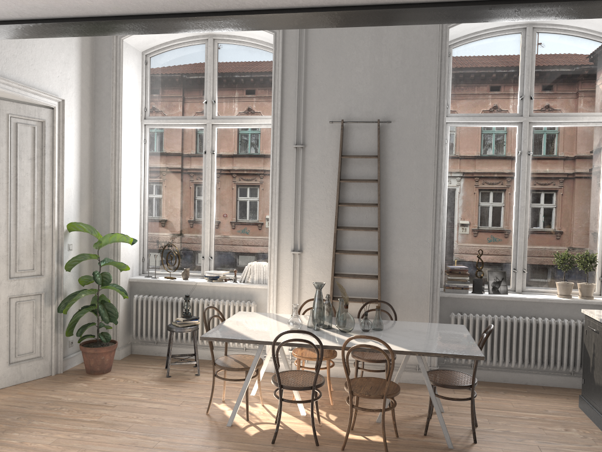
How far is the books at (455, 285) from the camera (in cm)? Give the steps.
Opposite edges: (444, 284), (469, 285)
Actual span ≈ 27.5 cm
Apparent span = sqrt((469 - 444)^2 + (285 - 284)^2) = 25 px
Focal length ≈ 520 px
Distance = focal length * actual span / apparent span = 520 * 27.5 / 25 = 572.0 cm
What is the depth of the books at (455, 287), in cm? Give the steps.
Opposite edges: (444, 286), (469, 286)
Actual span ≈ 28.0 cm
Apparent span = 469 - 444 = 25 px
Distance = focal length * actual span / apparent span = 520 * 28.0 / 25 = 582.4 cm
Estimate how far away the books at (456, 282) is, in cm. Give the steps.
Opposite edges: (445, 281), (469, 281)
Actual span ≈ 26.8 cm
Apparent span = 469 - 445 = 24 px
Distance = focal length * actual span / apparent span = 520 * 26.8 / 24 = 580.7 cm
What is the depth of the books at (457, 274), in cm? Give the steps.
Opposite edges: (444, 274), (469, 274)
Actual span ≈ 27.6 cm
Apparent span = 469 - 444 = 25 px
Distance = focal length * actual span / apparent span = 520 * 27.6 / 25 = 574.1 cm
